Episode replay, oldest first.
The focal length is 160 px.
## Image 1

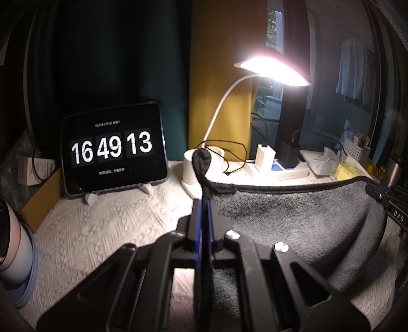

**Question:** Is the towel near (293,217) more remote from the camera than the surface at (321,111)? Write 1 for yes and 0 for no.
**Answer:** 0

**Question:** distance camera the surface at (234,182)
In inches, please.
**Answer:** 14.0 inches

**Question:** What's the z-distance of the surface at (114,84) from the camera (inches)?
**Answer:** 11.3 inches

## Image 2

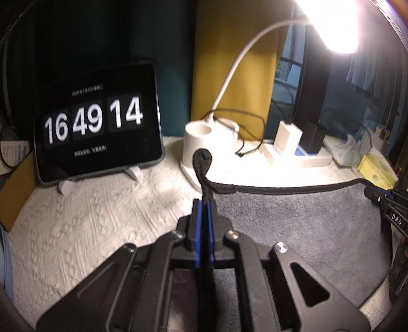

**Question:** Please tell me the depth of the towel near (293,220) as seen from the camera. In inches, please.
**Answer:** 5.1 inches

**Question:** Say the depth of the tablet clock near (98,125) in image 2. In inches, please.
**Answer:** 8.1 inches

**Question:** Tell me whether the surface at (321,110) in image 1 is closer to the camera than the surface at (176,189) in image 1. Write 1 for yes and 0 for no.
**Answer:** 0

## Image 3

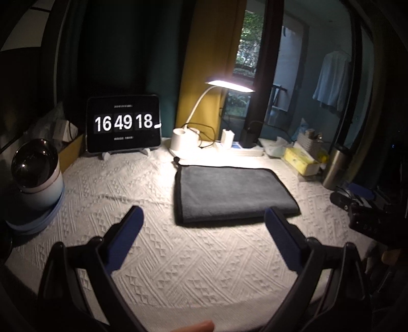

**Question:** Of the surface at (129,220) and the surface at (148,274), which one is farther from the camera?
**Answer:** The surface at (148,274)

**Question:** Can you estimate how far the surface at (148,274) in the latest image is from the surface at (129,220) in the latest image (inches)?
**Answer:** 6.3 inches

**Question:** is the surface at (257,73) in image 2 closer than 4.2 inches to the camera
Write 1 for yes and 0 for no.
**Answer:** 0

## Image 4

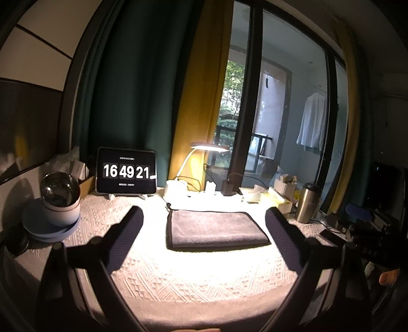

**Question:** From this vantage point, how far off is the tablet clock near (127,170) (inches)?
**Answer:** 22.2 inches

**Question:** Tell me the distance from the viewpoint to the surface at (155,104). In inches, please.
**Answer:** 22.7 inches

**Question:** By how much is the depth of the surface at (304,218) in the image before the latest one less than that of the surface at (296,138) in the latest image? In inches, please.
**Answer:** 72.0 inches

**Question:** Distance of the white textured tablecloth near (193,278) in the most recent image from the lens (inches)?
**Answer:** 10.5 inches

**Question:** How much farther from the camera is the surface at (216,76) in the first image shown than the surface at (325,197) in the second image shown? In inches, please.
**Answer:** 5.3 inches

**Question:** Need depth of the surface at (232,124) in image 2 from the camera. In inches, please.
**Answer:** 10.0 inches

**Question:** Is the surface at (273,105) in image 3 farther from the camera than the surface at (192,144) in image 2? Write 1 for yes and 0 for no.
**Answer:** 1

